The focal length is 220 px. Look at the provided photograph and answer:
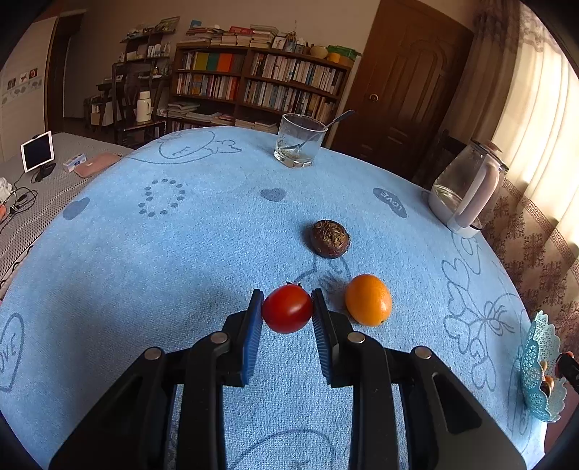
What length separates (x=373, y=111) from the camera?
154.4 cm

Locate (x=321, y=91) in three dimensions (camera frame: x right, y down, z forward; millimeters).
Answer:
(258, -1111, 1410)

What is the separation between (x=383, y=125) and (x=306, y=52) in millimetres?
875

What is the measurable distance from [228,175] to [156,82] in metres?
2.118

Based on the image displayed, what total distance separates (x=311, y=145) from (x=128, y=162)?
272 millimetres

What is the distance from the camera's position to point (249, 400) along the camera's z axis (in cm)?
10.7

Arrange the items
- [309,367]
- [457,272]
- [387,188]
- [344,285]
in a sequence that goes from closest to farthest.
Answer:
[309,367] → [344,285] → [457,272] → [387,188]

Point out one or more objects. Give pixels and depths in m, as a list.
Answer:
- dark brown fruit [330,239]: 0.206 m
- spoon [342,117]: 0.281 m
- red tomato [288,313]: 0.106 m

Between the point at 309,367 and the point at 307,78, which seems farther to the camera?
the point at 307,78

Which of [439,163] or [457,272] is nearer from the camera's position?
[457,272]

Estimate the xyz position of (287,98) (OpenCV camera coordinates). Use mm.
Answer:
(-3, -1121, 1534)

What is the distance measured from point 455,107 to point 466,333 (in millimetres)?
1736

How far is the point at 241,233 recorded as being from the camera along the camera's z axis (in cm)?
20.2

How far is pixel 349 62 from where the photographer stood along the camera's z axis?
4.054 feet

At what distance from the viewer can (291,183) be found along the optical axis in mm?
296

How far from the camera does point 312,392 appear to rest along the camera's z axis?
119 millimetres

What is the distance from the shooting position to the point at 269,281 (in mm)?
177

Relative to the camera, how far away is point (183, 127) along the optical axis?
1828mm
